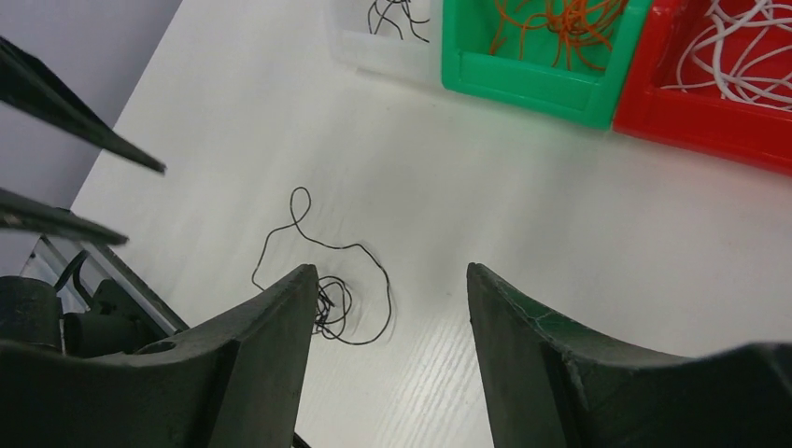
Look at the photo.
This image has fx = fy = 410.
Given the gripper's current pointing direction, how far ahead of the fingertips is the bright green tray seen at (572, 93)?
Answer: 5.2 in
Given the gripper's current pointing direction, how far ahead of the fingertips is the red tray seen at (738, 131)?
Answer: 3.2 in
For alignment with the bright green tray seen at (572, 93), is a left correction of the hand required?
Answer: nope
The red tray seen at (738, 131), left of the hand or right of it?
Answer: right
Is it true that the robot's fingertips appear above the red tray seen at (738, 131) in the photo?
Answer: nope
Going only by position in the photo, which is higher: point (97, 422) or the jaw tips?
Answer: the jaw tips
